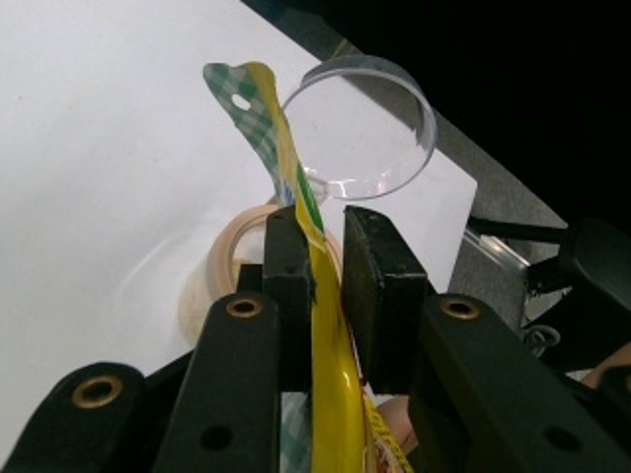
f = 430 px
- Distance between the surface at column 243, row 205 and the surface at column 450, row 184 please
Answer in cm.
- About 24.0 cm.
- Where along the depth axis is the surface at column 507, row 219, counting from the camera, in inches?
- Approximately 61.5 in.
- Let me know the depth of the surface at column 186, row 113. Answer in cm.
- About 35.1 cm from the camera.
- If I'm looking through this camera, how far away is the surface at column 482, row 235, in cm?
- The camera is 148.6 cm from the surface at column 482, row 235.
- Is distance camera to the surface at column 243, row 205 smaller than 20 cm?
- No
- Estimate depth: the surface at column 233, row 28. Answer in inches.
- Roughly 16.2 in from the viewpoint.
